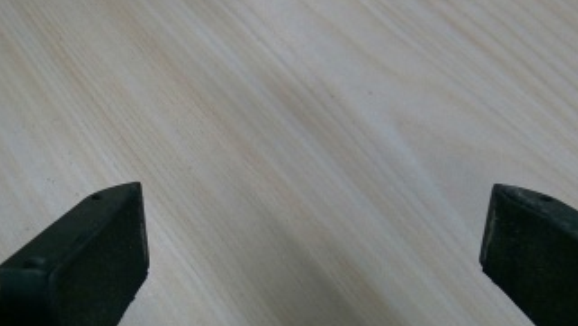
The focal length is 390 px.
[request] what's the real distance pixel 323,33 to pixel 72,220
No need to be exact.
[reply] 14 centimeters
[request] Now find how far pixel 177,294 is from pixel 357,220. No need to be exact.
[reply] 8 centimeters
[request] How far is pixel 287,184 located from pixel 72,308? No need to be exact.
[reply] 10 centimeters
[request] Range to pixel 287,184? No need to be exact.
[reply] 16 centimeters
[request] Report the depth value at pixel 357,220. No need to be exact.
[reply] 15 centimeters
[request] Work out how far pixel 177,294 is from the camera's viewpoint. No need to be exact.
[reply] 15 centimeters
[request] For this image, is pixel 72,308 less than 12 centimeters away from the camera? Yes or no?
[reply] yes
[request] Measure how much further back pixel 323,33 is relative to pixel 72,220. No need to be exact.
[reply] 10 centimeters
